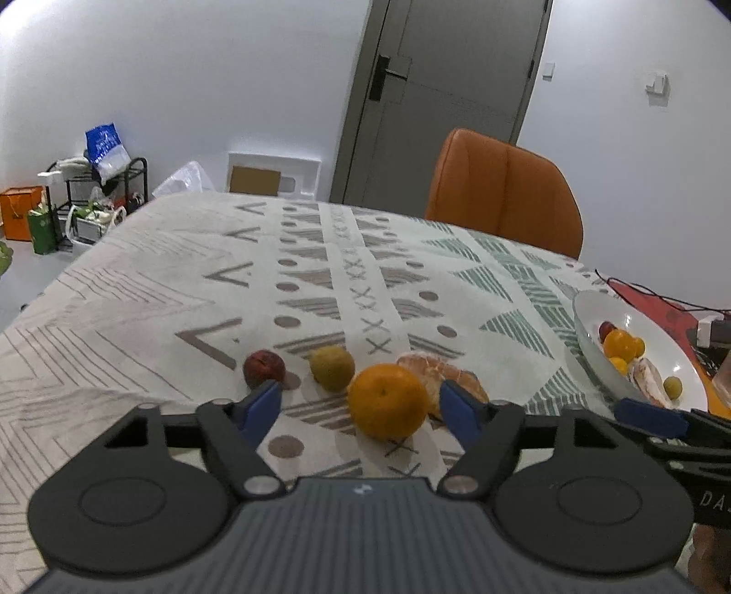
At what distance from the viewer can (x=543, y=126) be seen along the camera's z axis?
4.261 feet

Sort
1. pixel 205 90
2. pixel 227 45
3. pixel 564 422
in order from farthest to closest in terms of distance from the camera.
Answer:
pixel 205 90 → pixel 227 45 → pixel 564 422

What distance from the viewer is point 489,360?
0.823 feet

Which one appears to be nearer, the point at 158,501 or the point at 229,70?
the point at 158,501

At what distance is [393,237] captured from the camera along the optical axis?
0.411 meters

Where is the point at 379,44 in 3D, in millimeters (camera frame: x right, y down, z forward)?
(81, -1198, 1221)

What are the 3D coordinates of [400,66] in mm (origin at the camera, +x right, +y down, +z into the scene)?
(180, -1110, 1294)

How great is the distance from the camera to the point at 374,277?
0.311 m

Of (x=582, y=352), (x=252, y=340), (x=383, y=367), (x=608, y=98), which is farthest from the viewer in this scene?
(x=608, y=98)

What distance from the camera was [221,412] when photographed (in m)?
0.089

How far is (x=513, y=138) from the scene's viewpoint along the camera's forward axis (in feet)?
4.975

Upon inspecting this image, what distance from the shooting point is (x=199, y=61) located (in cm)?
115.8

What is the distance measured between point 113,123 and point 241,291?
1816 millimetres

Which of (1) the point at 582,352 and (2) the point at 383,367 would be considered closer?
(2) the point at 383,367

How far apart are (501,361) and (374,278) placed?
13.4cm

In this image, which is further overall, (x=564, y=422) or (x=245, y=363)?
(x=245, y=363)

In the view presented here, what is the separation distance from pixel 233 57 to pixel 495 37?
127.7 centimetres

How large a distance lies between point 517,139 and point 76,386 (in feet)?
6.340

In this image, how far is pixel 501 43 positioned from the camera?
3.991 feet

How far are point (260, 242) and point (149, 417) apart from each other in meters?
0.276

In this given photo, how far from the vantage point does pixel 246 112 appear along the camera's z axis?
1.355 m

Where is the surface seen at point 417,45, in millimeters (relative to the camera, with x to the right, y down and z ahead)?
(257, -1214, 1229)

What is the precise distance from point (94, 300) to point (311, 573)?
26.5cm
